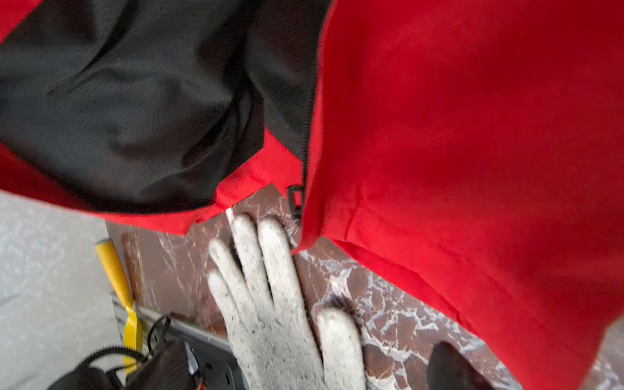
- From the viewpoint of this shot, is pixel (576, 229) under 5.6 centimetres away?
= no
- I need to know if the white work glove seen at (287, 330) is closer than 15 centimetres to the camera.
= no
- Estimate depth: pixel (62, 134). Measure in centimeters. Digits only.
= 16.8
- Given pixel (566, 161) and pixel (47, 57), return the one farther from the camera.
= pixel (47, 57)
- Looking at this photo, what's the depth of pixel (47, 143) in centimeters? Digits only.
= 17.0
